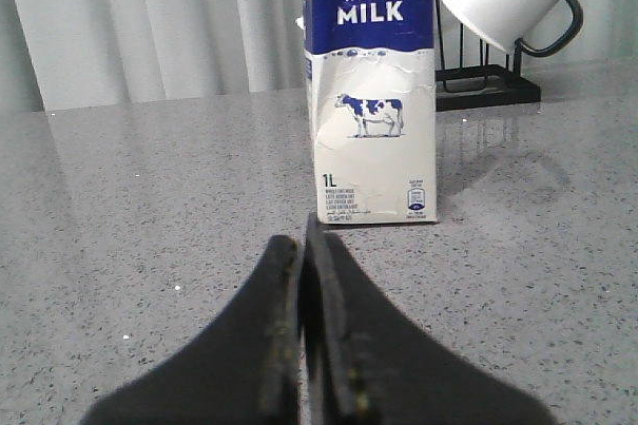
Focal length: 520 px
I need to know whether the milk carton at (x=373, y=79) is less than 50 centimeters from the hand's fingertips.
Yes

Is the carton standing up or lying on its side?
The carton is standing upright.

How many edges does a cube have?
12 edges

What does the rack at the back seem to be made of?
It looks like it is made of black metal wire.

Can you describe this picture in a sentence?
A blue and white milk carton stands on a speckled grey surface in front of a dark gripper, with a black rack holding a tilted white cup behind it.

